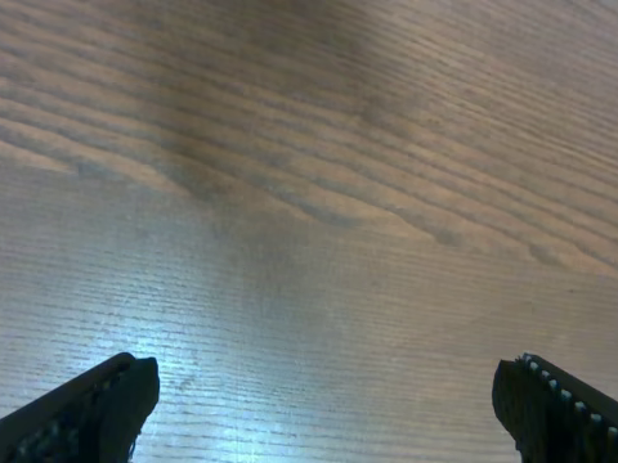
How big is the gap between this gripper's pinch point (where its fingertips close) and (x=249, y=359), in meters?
0.17

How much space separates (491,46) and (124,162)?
0.820 ft

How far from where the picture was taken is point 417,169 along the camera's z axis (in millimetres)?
275

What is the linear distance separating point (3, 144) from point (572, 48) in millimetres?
373

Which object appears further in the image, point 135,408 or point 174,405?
point 174,405

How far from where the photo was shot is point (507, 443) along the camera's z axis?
1.008 feet

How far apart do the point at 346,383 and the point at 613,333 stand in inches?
9.07

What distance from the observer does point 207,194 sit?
244mm

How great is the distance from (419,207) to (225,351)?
15.4cm

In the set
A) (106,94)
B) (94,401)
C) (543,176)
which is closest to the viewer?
(94,401)

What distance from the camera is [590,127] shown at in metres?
0.31

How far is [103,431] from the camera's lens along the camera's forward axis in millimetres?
82

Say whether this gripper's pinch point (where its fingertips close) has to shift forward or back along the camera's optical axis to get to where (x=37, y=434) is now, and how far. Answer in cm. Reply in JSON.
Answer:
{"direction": "back", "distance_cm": 3.1}

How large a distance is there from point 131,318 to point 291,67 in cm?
17.3

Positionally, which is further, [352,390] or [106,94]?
[352,390]

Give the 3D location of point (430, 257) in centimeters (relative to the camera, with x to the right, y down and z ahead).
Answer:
(8.3, 1.8, 28.1)

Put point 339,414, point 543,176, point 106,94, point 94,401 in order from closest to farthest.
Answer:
point 94,401
point 106,94
point 339,414
point 543,176

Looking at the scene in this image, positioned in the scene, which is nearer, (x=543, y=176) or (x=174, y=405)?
(x=174, y=405)

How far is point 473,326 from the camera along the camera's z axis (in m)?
0.29

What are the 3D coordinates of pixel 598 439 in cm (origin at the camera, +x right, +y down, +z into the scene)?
(4.6, 3.3, 6.4)

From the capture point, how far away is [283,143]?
25.3cm

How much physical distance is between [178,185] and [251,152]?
0.151 ft

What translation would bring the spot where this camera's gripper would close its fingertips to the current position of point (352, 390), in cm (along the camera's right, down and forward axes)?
(2.5, 7.1, 17.9)

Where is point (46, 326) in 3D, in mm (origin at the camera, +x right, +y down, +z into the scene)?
(-140, 51, 229)

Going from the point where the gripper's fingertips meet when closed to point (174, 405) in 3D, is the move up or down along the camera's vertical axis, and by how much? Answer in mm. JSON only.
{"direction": "down", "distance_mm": 68}

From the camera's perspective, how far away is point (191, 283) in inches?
9.67

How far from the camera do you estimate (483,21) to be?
0.920 feet
